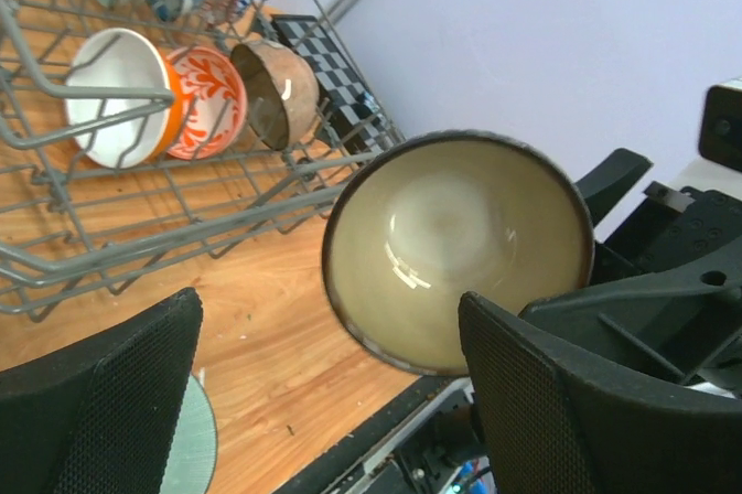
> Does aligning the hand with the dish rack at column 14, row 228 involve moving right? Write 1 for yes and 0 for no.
0
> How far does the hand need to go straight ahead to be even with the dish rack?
I'd say 159 mm.
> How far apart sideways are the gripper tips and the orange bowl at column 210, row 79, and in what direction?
Roughly 130 mm to the left for the orange bowl at column 210, row 79.
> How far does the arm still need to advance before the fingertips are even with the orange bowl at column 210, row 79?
Estimated 355 mm.
